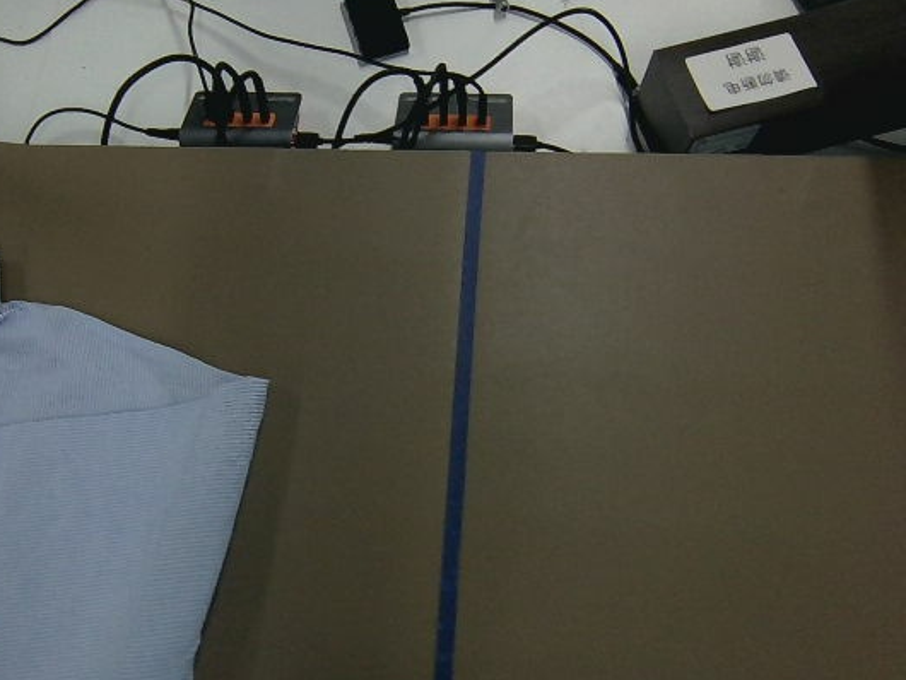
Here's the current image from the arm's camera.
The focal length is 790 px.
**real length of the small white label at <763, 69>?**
around 7.9 centimeters

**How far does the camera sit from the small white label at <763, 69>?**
around 57.0 centimeters

